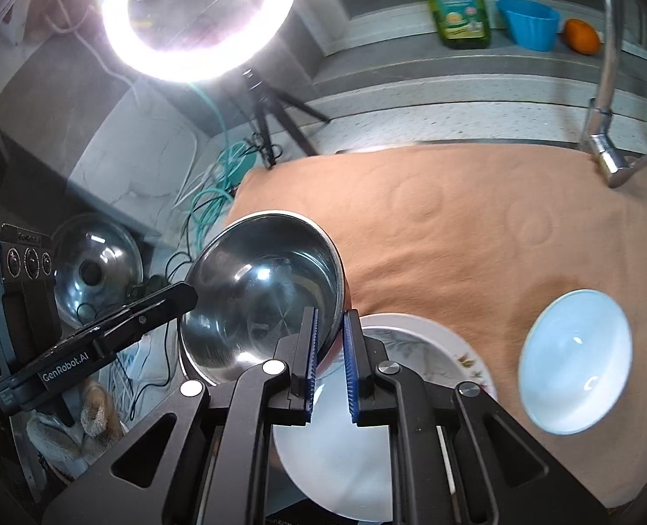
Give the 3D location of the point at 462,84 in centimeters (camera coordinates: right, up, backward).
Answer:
(21.9, 27.7, -30.4)

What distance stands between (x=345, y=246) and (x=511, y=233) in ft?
0.608

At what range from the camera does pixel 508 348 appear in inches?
7.29

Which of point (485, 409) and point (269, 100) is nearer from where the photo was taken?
point (485, 409)

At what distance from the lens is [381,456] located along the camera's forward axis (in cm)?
18.6

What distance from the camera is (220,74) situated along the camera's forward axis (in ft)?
0.923

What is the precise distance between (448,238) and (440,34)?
32.7 cm

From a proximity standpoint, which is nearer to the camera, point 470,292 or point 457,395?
point 457,395

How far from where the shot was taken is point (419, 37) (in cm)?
32.3

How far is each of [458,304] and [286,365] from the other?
198 millimetres

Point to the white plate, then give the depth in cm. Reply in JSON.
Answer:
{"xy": [338, 462], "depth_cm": 19.7}

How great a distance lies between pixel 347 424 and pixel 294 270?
15.7 centimetres

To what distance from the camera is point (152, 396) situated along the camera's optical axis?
43.6cm

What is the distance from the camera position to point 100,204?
0.428 metres

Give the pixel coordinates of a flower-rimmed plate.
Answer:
(463, 355)

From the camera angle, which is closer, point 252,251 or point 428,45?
point 252,251

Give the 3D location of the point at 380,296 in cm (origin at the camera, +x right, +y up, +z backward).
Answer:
(5.7, -3.5, -26.4)

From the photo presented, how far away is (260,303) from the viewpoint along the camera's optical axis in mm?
174

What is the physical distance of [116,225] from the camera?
53.8cm
